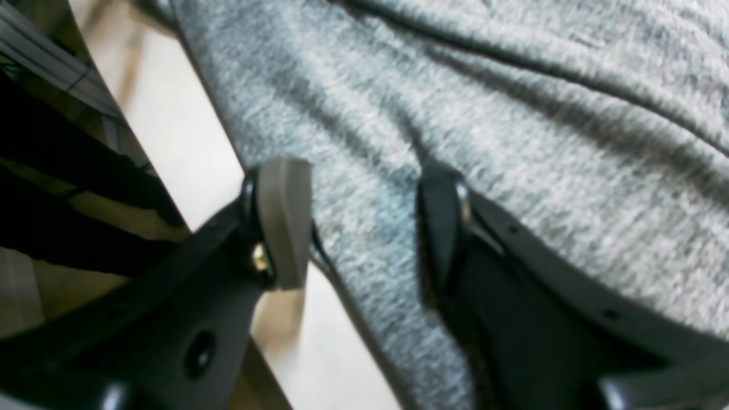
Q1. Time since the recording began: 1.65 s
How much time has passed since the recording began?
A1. 1.65 s

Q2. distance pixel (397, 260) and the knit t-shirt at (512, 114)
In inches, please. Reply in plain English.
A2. Taking depth into account, pixel (397, 260) and the knit t-shirt at (512, 114) are 3.0 inches apart.

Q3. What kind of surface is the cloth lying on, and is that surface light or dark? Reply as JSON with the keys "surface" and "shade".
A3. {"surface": "tabletop", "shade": "light"}

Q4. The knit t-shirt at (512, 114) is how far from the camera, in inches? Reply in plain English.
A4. The distance between the lens and the knit t-shirt at (512, 114) is 5.0 inches.

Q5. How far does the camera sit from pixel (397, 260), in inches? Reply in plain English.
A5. The depth of pixel (397, 260) is 4.8 inches.

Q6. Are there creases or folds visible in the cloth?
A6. Yes, the cloth has visible folds.

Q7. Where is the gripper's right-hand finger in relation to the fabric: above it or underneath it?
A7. above the fabric

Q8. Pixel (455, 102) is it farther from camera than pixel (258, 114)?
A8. No

